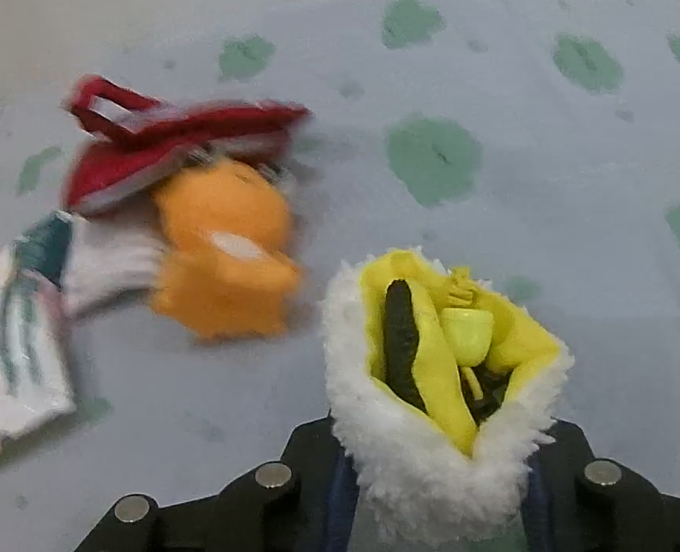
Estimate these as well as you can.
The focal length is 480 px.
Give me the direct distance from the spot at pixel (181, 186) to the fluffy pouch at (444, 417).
Roughly 136 mm.
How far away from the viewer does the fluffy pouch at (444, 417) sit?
The camera is 82 mm from the fluffy pouch at (444, 417).
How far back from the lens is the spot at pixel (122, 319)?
Somewhere near 200 mm.
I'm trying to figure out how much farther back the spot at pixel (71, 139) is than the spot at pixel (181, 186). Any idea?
The gap is 154 mm.
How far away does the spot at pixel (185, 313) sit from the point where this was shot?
I'd estimate 160 mm.
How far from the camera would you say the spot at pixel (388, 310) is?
It's 99 mm away.
